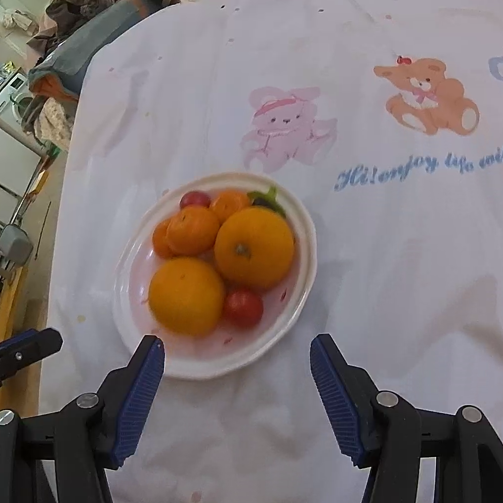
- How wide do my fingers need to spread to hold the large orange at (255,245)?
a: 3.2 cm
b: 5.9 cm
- b: 5.9 cm
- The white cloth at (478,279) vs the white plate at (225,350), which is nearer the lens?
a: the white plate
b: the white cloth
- b: the white cloth
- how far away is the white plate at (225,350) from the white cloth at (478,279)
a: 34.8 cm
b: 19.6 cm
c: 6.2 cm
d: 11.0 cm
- b: 19.6 cm
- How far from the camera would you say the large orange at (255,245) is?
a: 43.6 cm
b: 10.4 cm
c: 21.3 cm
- c: 21.3 cm
